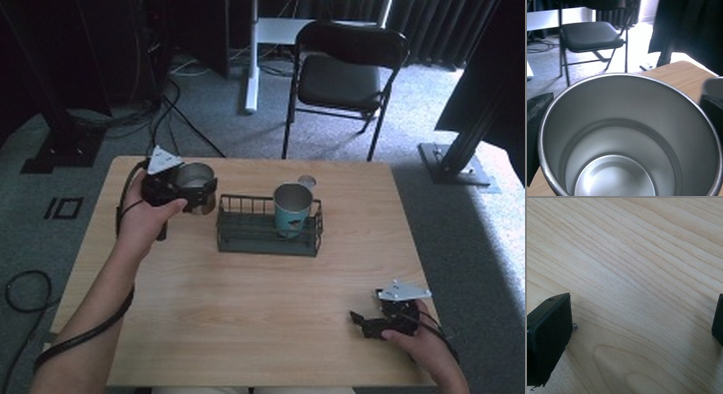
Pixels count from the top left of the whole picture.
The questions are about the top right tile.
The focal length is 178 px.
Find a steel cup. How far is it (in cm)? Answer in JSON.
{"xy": [628, 135], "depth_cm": 11.1}
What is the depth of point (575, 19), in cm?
174.6
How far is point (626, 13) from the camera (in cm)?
224.4
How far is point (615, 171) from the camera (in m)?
0.110
